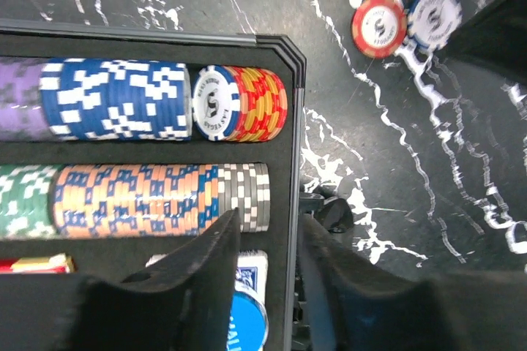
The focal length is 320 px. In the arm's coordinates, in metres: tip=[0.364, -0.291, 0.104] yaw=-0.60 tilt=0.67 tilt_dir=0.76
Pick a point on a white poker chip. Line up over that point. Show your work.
White poker chip: pixel (434, 16)
Spot straight below the gripper: (262, 205)
Offset right in the picture ≈ 0.131 m
Offset up in the picture ≈ 0.113 m
Picture right, in the arm's axes = (cos(yaw), sin(yaw)) = (cos(-0.60), sin(-0.60)) = (0.825, -0.565)
Picture up, in the arm's axes = (-sin(yaw), cos(yaw)) = (0.565, 0.825)
Move = offset right · picture right + offset up · picture up = 0.131 · (0.825, -0.565) + 0.113 · (0.565, 0.825) = (0.172, 0.019) m
Goal = tip + move = (0.364, -0.291) + (0.172, 0.019) = (0.536, -0.272) m
Distance to move = √(0.172² + 0.019²) = 0.173 m
Lined up already (within 0.02 m)? 0.173 ≥ 0.02, so no
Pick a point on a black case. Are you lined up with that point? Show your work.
Black case: pixel (108, 257)
Spot straight below the gripper: (262, 205)
Offset right in the picture ≈ -0.085 m
Offset up in the picture ≈ -0.032 m
Picture right, in the arm's axes = (cos(yaw), sin(yaw)) = (cos(-0.60), sin(-0.60)) = (0.825, -0.565)
Picture up, in the arm's axes = (-sin(yaw), cos(yaw)) = (0.565, 0.825)
Move = offset right · picture right + offset up · picture up = -0.085 · (0.825, -0.565) + (-0.032) · (0.565, 0.825) = (-0.088, 0.022) m
Goal = tip + move = (0.364, -0.291) + (-0.088, 0.022) = (0.276, -0.269) m
Distance to move = √((-0.088)² + 0.022²) = 0.091 m
Lined up (within 0.02 m)? 0.091 ≥ 0.02, so no
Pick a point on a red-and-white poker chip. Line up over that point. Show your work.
Red-and-white poker chip: pixel (378, 21)
Spot straight below the gripper: (262, 205)
Offset right in the picture ≈ 0.089 m
Offset up in the picture ≈ 0.108 m
Picture right, in the arm's axes = (cos(yaw), sin(yaw)) = (cos(-0.60), sin(-0.60)) = (0.825, -0.565)
Picture up, in the arm's axes = (-sin(yaw), cos(yaw)) = (0.565, 0.825)
Move = offset right · picture right + offset up · picture up = 0.089 · (0.825, -0.565) + 0.108 · (0.565, 0.825) = (0.134, 0.039) m
Goal = tip + move = (0.364, -0.291) + (0.134, 0.039) = (0.498, -0.252) m
Distance to move = √(0.134² + 0.039²) = 0.140 m
Lined up already (within 0.02 m)? 0.140 ≥ 0.02, so no
